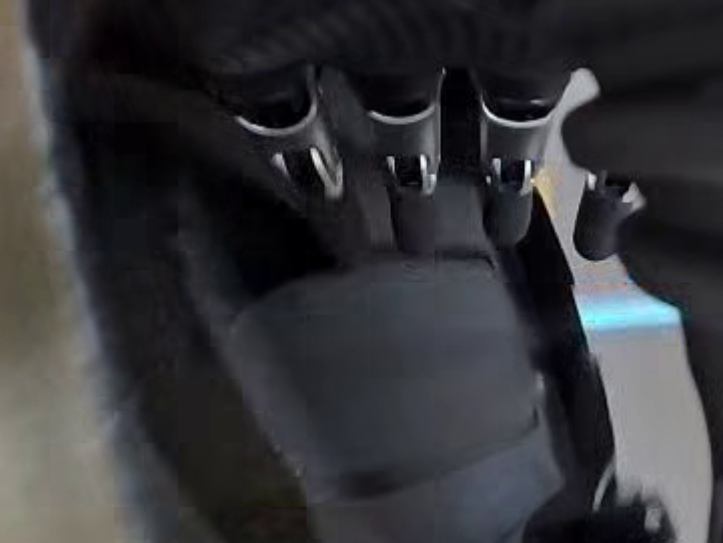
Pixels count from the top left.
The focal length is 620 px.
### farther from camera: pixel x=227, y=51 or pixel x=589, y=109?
Pixel x=227, y=51.

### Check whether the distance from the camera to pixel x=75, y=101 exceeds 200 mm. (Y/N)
N.

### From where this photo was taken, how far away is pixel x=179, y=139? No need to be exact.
133 mm.

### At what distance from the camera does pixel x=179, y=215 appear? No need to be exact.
130 mm.

